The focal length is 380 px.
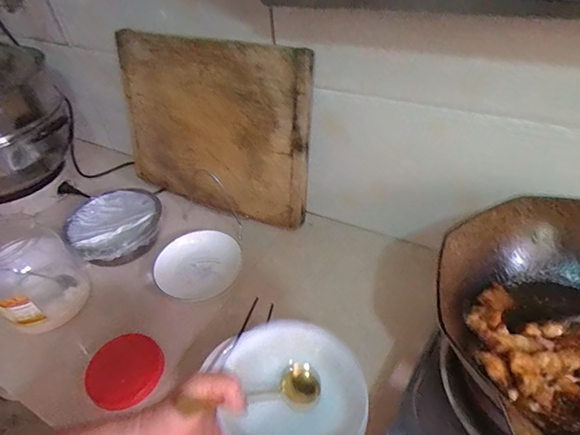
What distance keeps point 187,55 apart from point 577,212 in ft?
2.19

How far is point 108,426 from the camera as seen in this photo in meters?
0.32

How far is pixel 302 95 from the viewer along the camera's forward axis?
2.078ft

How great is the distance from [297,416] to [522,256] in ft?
1.19

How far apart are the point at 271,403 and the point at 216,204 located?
0.55 meters

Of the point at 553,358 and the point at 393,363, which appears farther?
the point at 393,363

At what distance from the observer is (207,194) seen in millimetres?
860

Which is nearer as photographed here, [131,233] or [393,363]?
[393,363]

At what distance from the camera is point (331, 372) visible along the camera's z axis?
0.40m

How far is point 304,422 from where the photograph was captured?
37.5 centimetres

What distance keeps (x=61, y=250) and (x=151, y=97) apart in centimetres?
35.5

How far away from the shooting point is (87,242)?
79.9cm

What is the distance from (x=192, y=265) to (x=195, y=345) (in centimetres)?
16.6

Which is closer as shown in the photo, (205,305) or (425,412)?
(425,412)

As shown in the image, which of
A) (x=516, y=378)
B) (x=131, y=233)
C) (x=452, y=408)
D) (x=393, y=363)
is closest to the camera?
(x=516, y=378)

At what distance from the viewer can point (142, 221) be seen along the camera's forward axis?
81.2 centimetres

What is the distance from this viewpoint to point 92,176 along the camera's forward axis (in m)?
1.08

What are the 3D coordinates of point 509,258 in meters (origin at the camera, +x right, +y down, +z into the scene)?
(0.295, 0.055, 0.514)

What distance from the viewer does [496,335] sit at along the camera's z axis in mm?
433

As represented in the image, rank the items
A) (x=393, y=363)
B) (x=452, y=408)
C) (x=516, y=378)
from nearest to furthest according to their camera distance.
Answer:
(x=516, y=378) < (x=452, y=408) < (x=393, y=363)

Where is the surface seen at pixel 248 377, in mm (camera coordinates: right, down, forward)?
(-42, 162, 388)

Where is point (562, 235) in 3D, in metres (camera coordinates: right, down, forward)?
(0.357, 0.023, 0.501)

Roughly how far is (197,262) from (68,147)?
0.47 meters
